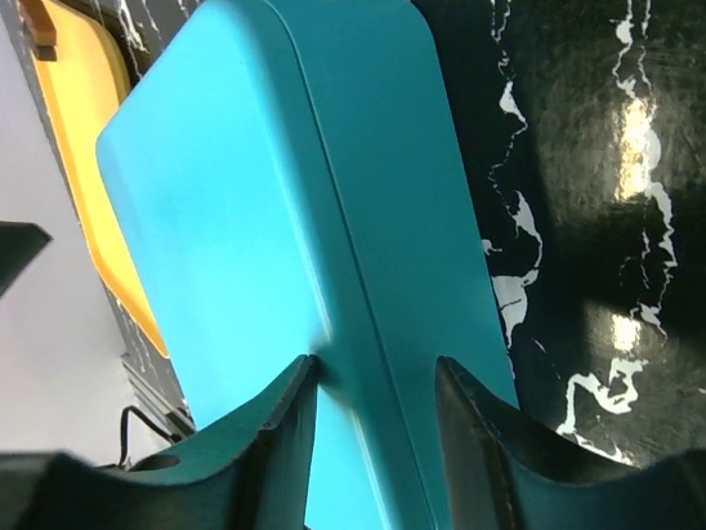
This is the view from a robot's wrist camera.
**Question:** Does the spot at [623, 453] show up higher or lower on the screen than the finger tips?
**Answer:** lower

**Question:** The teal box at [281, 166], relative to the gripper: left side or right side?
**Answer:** left

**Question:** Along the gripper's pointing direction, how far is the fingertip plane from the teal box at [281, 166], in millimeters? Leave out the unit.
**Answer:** 26

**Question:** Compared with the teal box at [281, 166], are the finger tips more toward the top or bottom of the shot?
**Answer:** bottom

